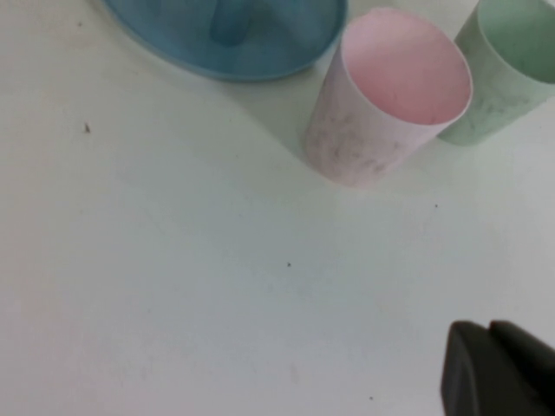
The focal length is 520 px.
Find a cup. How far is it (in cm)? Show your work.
Location: (397, 84)
Edges: (354, 187), (426, 22)
Apparent size = √((426 - 354)² + (187 - 22)²) = 180 px
True size ≈ 10.4 cm
Depth = focal length × true size / apparent size = 520 × 10.4 / 180 = 30.0 cm
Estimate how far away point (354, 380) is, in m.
0.291
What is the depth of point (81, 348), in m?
0.259
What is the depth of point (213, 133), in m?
0.330
